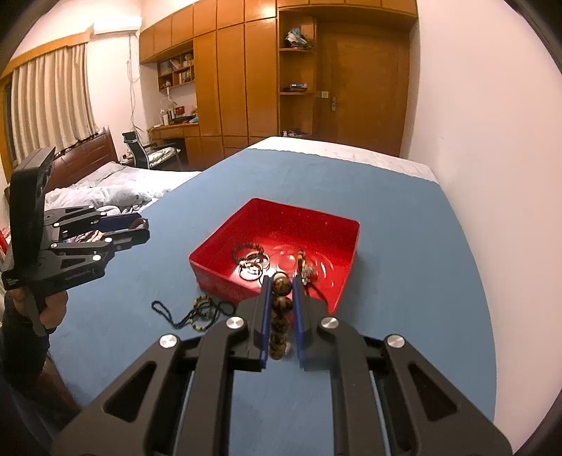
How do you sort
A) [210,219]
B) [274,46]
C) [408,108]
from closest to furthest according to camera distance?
[210,219], [274,46], [408,108]

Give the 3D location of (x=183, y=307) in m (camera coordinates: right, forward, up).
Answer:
(-0.168, 0.321, -0.133)

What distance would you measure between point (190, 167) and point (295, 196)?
2.574m

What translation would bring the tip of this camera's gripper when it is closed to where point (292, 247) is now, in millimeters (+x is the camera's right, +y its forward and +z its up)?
(21, 314, -2)

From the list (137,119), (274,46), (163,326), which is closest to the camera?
(163,326)

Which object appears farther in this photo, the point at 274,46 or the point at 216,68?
the point at 216,68

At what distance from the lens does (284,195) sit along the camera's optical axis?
0.624 meters

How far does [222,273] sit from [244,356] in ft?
1.104

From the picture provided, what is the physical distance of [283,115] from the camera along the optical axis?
6.670 feet

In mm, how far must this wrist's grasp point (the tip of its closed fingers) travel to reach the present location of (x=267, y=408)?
201

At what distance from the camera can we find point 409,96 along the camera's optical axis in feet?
5.591

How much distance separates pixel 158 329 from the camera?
0.280 metres

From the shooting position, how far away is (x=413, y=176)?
31.93 inches

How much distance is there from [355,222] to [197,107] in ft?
8.538

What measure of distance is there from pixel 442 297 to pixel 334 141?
2.500 meters

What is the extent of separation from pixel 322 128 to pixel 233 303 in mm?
2567

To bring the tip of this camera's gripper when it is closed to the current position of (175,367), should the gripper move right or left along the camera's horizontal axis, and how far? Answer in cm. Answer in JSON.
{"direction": "left", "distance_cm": 3.5}

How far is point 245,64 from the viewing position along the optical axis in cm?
170.5

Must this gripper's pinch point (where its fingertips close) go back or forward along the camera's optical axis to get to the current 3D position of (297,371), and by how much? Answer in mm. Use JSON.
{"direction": "forward", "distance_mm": 113}

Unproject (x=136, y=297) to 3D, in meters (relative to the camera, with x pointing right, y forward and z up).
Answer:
(-0.278, 0.325, -0.131)

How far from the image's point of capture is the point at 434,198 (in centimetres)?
64.7

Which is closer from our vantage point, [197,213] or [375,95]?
[197,213]

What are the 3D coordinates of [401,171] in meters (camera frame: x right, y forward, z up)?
(0.547, 0.850, 0.265)

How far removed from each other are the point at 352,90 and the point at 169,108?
108.86 inches

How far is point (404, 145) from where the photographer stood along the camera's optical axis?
76.83 inches

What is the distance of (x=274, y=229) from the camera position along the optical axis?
492 millimetres

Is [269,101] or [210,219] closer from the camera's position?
[210,219]
